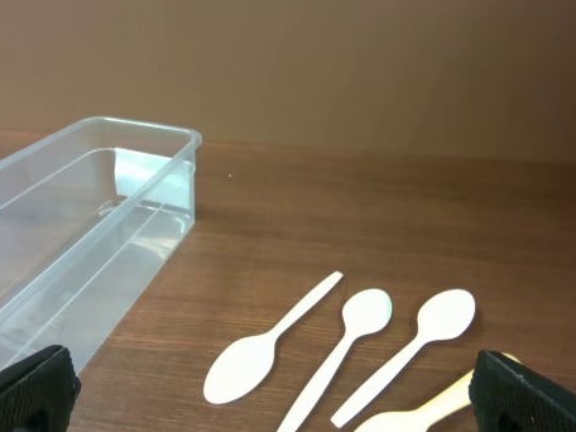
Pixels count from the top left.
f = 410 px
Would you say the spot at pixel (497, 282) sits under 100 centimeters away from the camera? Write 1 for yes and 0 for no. 1
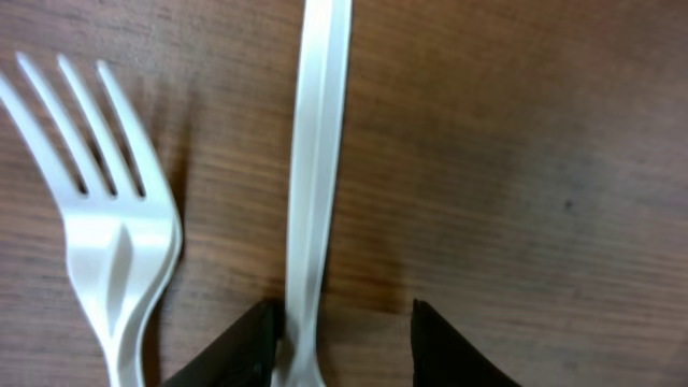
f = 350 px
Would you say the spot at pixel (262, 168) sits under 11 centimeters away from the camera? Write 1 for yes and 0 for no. 1
